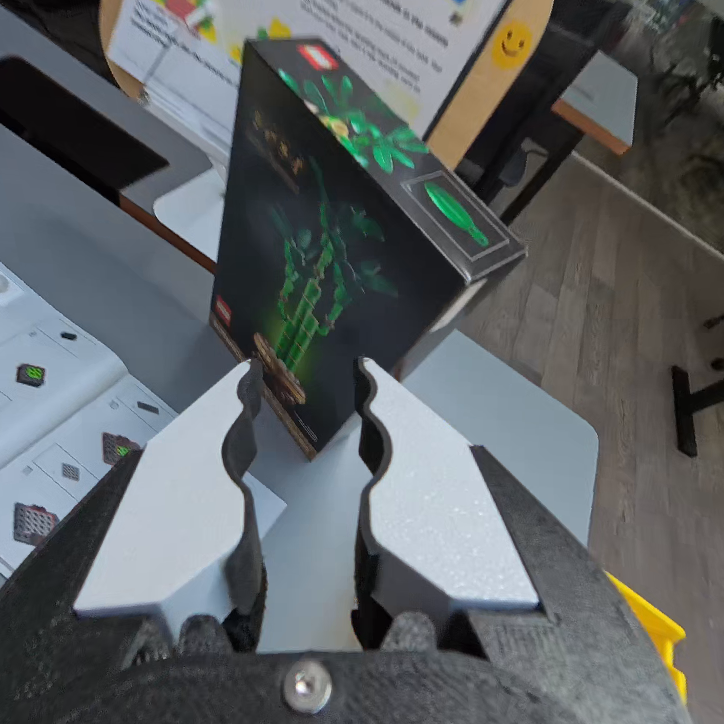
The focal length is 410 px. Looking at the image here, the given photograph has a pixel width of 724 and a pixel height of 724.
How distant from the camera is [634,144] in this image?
166.15 inches

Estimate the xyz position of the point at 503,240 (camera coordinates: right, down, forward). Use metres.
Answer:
(0.073, -0.062, 0.241)

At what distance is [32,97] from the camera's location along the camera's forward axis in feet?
1.68

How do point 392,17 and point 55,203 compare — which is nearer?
point 392,17

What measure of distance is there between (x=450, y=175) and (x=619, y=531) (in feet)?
5.82

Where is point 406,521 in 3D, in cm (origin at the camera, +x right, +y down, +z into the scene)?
(0.7, 3.0, 7.5)

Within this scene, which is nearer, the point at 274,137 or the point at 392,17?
the point at 274,137

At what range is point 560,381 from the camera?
1934 mm

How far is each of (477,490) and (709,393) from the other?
2.58 meters

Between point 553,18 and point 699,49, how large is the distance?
3480 mm

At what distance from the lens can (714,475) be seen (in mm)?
2053

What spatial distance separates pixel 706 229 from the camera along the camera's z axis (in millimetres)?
3865

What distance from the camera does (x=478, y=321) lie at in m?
1.92

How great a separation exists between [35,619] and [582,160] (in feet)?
13.86

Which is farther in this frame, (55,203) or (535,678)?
(55,203)

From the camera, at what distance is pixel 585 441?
59.7cm

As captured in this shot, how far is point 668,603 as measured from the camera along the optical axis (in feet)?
4.95

